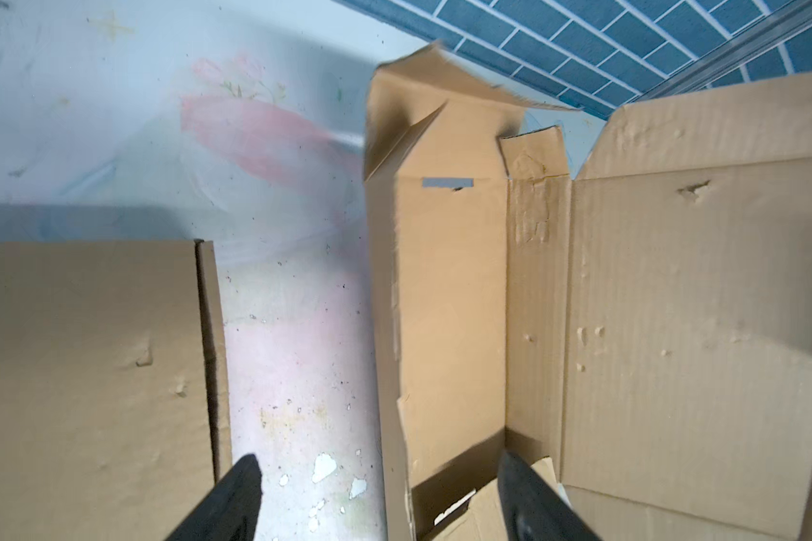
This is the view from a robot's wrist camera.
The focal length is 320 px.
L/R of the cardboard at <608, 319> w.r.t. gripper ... Right
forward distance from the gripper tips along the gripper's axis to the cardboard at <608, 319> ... 16.3cm
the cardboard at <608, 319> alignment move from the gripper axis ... 19.7cm to the right, 6.1cm down
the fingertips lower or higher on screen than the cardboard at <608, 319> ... Lower
